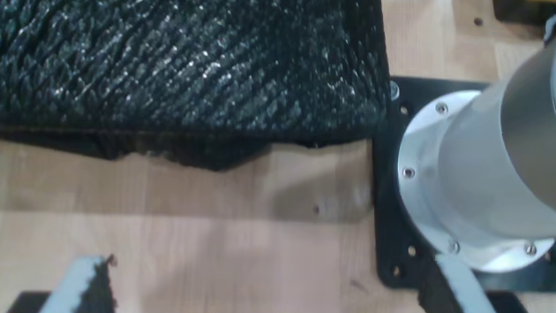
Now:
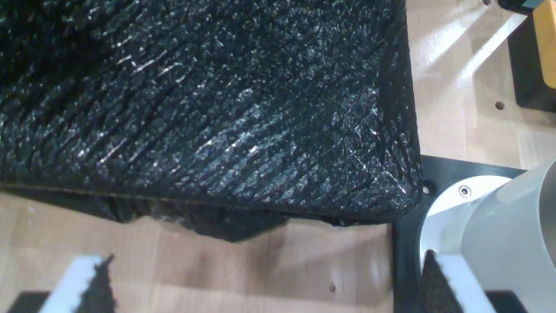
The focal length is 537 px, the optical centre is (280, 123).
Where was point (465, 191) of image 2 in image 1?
[442, 108]
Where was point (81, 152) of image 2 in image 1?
[56, 92]
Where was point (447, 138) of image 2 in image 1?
[426, 58]
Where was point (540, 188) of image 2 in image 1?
[502, 97]
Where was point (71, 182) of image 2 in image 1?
[49, 121]
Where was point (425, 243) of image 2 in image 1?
[403, 161]
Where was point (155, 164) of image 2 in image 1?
[128, 98]
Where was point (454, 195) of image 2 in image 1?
[431, 113]
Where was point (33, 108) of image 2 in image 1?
[6, 52]
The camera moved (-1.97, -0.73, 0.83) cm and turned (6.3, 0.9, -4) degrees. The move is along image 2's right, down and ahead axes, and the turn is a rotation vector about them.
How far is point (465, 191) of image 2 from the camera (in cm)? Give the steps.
Same point in image 1: (442, 108)
Lens distortion: small
Without the rotation = (442, 108) rotated by (-6.3, -0.9, 4) degrees = (432, 178)
Disparity in x = 432 - 465 = -33 px
Pixels from centre = 432 - 280 = 152 px
Depth = (focal length * move right - pixels from centre * move ahead) / disparity = (537 * (-1.97) - 152 * 0.83) / (-33) = (-1057.89 - 126.16) / (-33) = -1184.05 / (-33) = 35.9 cm
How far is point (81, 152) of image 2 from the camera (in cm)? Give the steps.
Same point in image 1: (56, 92)
Lens distortion: small
Without the rotation = (56, 92) rotated by (-6.3, -0.9, 4) degrees = (47, 135)
Disparity in x = 47 - 81 = -34 px
Pixels from centre = 47 - 280 = -233 px
Depth = (focal length * move right - pixels from centre * move ahead) / disparity = (537 * (-1.97) - (-233) * 0.83) / (-34) = (-1057.89 - (-193.39)) / (-34) = -864.5 / (-34) = 25.4 cm
